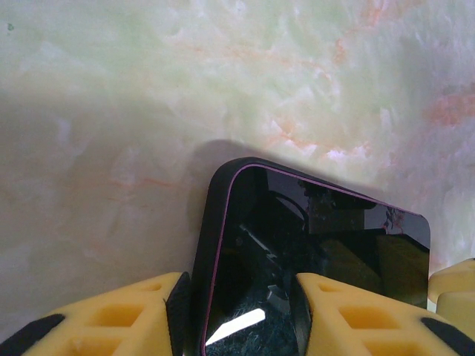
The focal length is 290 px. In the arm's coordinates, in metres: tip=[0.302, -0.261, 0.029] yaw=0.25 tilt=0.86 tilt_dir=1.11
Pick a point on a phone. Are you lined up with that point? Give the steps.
Phone: at (277, 222)
Where the gripper would land if lowered vertically: (232, 266)
Error right in the image ≈ 0.019 m
Error up in the image ≈ 0.015 m
Image right, in the arm's axes = (cos(yaw), sin(yaw)) = (cos(0.25), sin(0.25)) = (0.969, 0.247)
Image up, in the arm's axes = (-sin(yaw), cos(yaw)) = (-0.247, 0.969)
Move = error right · image right + error up · image up = 0.019 · (0.969, 0.247) + 0.015 · (-0.247, 0.969) = (0.015, 0.019) m
New position = tip + move = (0.302, -0.261) + (0.015, 0.019) = (0.317, -0.242) m
Length of the move = √(0.015² + 0.019²) = 0.024 m
Lined up (within 0.02 m)? 0.024 ≥ 0.02, so no
